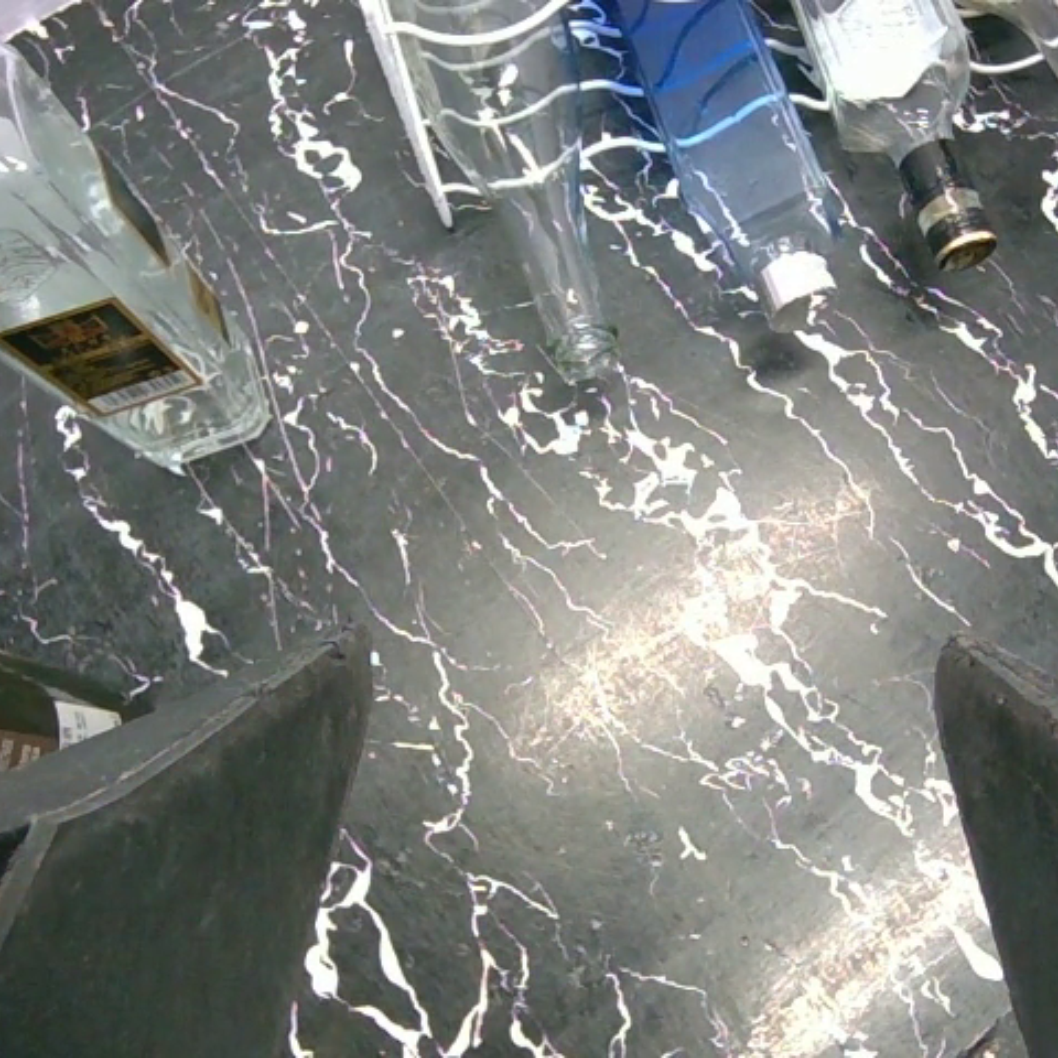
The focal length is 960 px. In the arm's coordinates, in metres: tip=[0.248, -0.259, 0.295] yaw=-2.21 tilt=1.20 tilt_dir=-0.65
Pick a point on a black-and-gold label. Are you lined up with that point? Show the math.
Black-and-gold label: pixel (93, 353)
Where the gripper would land, going straight down: (645, 782)
Gap right in the image ≈ -0.206 m
Gap up in the image ≈ 0.147 m
Image right, in the arm's axes = (cos(yaw), sin(yaw)) = (cos(-2.21), sin(-2.21)) = (-0.597, -0.803)
Image up, in the arm's axes = (-sin(yaw), cos(yaw)) = (0.803, -0.597)
Move = gap right × image right + gap up × image up = -0.206 × (-0.597, -0.803) + 0.147 × (0.803, -0.597) = (0.241, 0.078) m
Goal = tip + move = (0.248, -0.259) + (0.241, 0.078) = (0.489, -0.181) m
Distance to move = √(0.241² + 0.078²) = 0.253 m
Lined up (within 0.02 m)? 0.253 ≥ 0.02, so no
